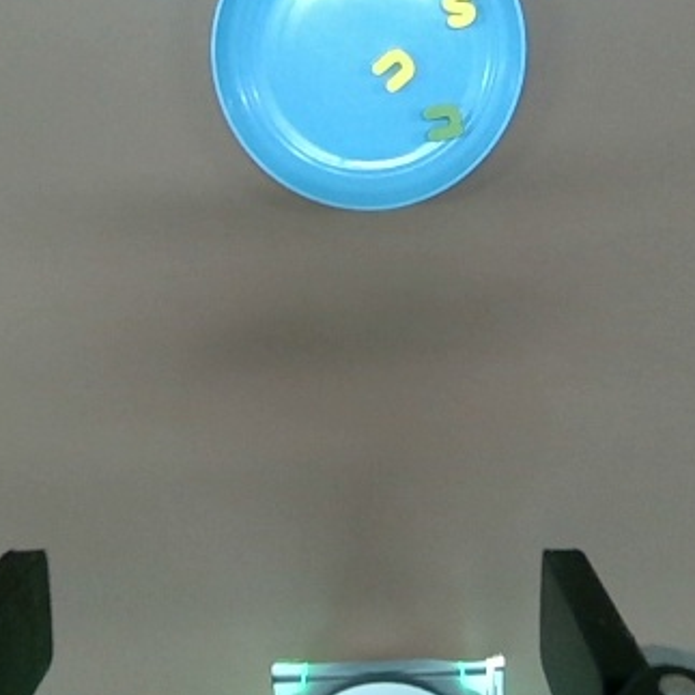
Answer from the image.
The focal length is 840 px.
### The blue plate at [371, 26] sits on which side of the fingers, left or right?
right

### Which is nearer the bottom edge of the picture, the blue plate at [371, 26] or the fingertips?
the fingertips

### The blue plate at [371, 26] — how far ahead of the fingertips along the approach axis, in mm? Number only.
389

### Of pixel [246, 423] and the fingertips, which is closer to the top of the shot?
pixel [246, 423]

